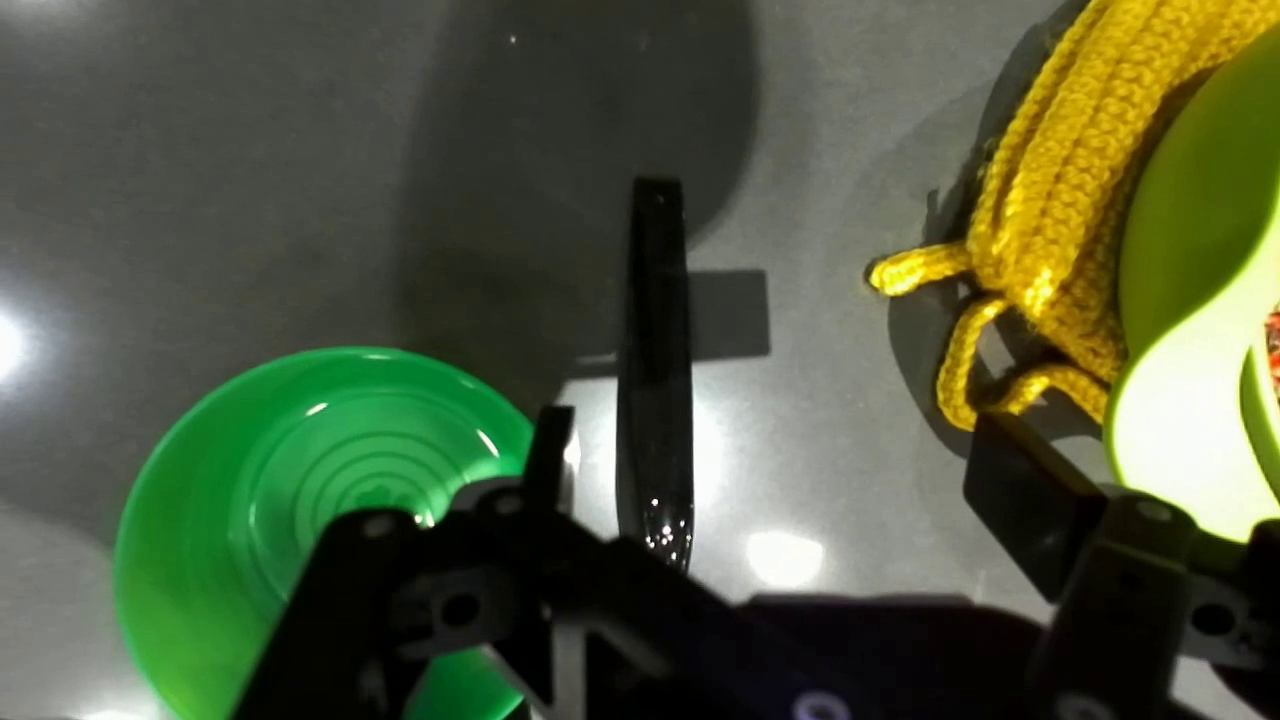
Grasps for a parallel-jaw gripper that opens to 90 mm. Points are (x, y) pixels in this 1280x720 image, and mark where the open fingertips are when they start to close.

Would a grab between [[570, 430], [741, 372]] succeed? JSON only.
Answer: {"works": true}

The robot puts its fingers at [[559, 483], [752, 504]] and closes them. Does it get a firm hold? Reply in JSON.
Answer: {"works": true}

